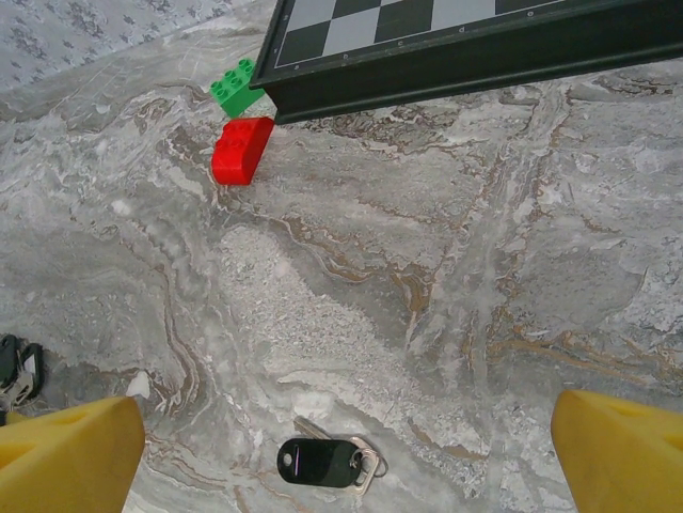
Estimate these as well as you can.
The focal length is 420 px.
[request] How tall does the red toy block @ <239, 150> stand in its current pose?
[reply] 2.1 cm.
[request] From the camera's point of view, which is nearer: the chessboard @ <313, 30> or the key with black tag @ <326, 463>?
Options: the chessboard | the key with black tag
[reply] the key with black tag
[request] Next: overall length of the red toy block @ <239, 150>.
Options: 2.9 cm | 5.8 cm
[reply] 5.8 cm
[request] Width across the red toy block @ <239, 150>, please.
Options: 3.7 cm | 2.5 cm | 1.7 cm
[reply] 3.7 cm
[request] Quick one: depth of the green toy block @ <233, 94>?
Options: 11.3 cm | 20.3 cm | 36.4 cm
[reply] 36.4 cm
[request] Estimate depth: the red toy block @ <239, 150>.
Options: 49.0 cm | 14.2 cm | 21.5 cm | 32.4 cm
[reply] 32.4 cm
